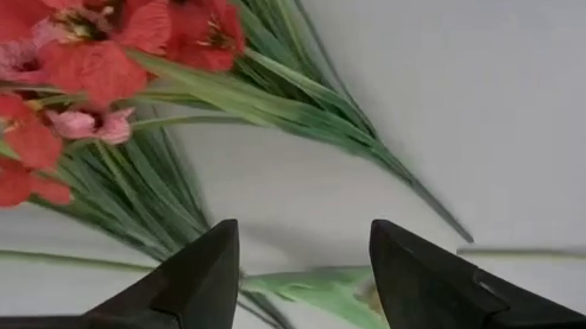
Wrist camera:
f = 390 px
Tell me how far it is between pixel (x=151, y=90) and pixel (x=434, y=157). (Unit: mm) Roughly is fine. Approx. 167 mm
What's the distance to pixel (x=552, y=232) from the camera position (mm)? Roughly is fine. Approx. 314 mm
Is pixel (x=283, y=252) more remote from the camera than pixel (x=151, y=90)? Yes
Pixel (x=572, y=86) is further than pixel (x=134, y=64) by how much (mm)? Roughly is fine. Approx. 112 mm
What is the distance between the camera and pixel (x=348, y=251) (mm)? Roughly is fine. Approx. 262 mm
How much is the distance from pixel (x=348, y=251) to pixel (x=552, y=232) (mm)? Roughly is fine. Approx. 175 mm
